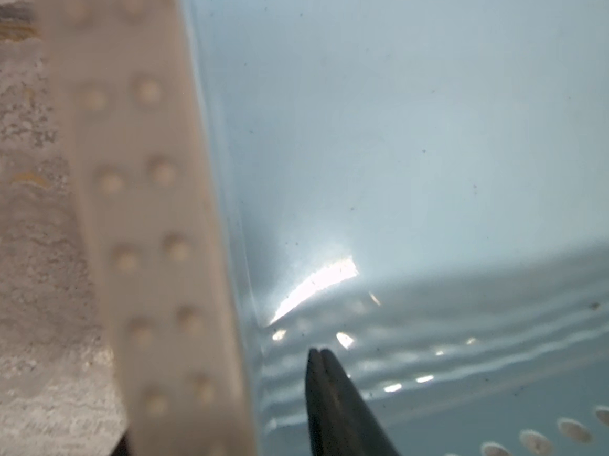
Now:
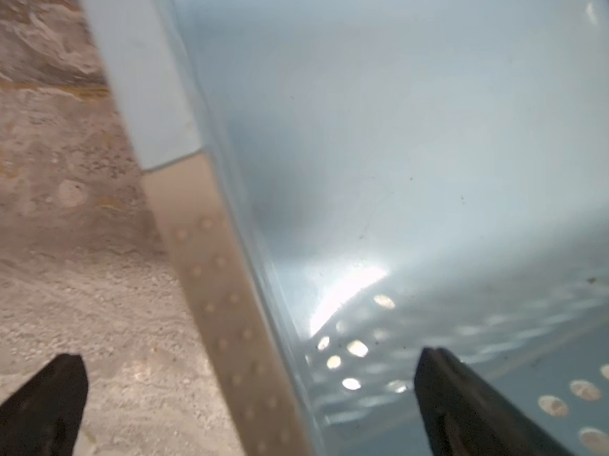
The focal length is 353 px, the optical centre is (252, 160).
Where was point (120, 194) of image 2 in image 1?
[47, 168]
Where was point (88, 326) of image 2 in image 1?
[2, 335]
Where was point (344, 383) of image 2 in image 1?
hidden
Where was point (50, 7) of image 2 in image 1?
out of view
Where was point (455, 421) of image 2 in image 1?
on the gripper
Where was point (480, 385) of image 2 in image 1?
on the gripper
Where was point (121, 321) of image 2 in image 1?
[47, 328]
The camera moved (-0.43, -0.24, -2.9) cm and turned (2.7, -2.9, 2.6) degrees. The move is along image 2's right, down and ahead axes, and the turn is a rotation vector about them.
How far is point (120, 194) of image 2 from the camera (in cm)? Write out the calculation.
Match in image 1: (47, 168)
Lens distortion: small
Without the rotation = (47, 168) rotated by (-2.7, 2.9, -2.6) degrees = (71, 193)
Parallax in x = 71 - 120 = -49 px
Pixels from centre = 71 - 252 = -181 px
Depth = (focal length · move right - pixels from centre · move ahead) / parallax = (353 · (-0.43) - (-181) · (-2.9)) / (-49) = (-151.79 - 524.9) / (-49) = -676.69 / (-49) = 13.8 cm
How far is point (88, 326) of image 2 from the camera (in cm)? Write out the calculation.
Match in image 1: (2, 335)
Lens distortion: small, but non-square pixels can throw off triangulation
Estimated depth ≈ 13.8 cm
